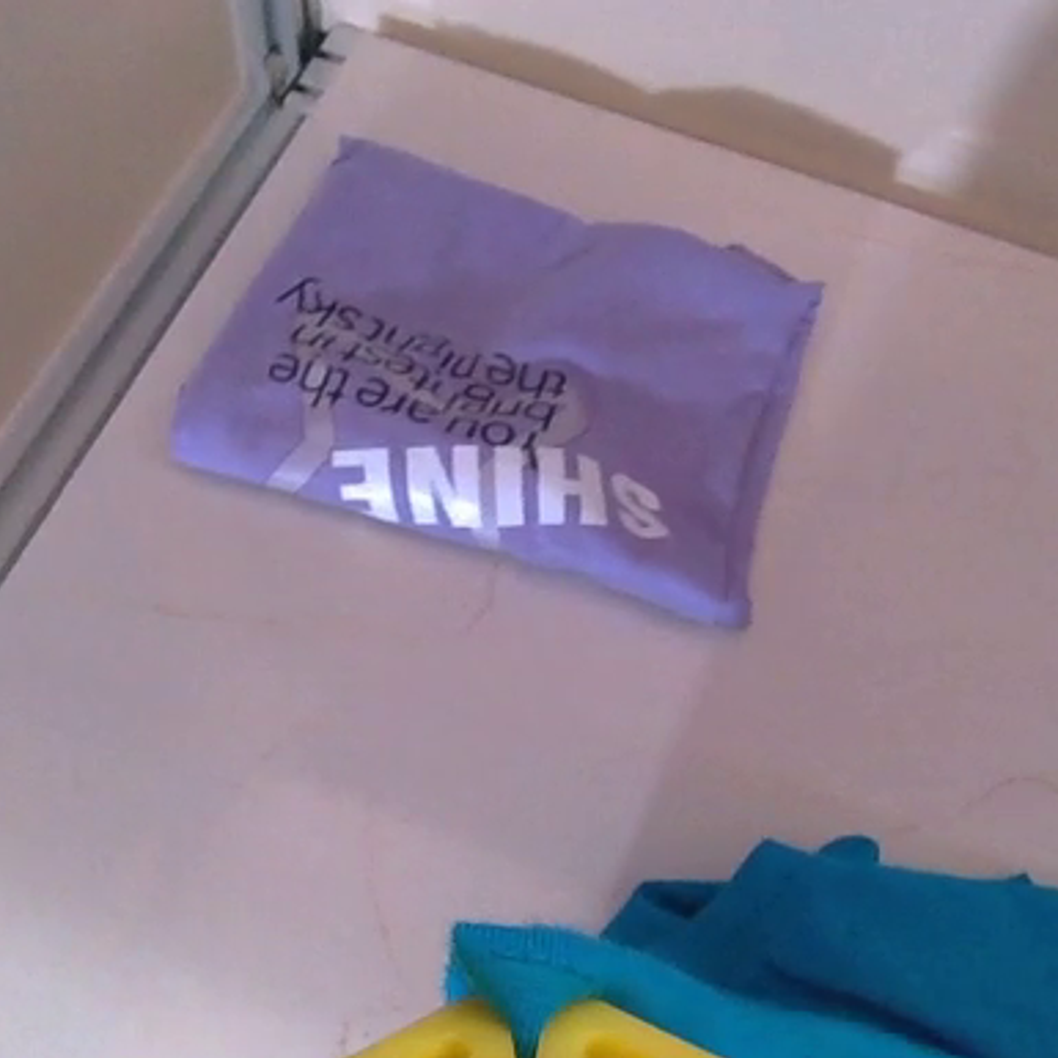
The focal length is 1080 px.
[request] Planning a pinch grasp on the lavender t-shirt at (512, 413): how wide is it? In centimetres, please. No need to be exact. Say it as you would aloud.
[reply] Twenty-four centimetres.
